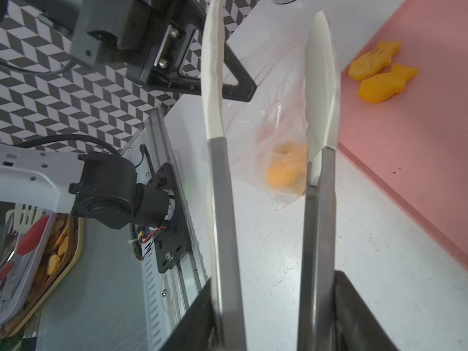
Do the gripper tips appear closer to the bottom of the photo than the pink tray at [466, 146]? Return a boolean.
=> true
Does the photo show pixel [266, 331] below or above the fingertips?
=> below
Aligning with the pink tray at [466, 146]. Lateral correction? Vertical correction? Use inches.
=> 7.1 to the right, 0.1 up
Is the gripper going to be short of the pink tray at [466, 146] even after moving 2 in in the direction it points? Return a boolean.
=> true
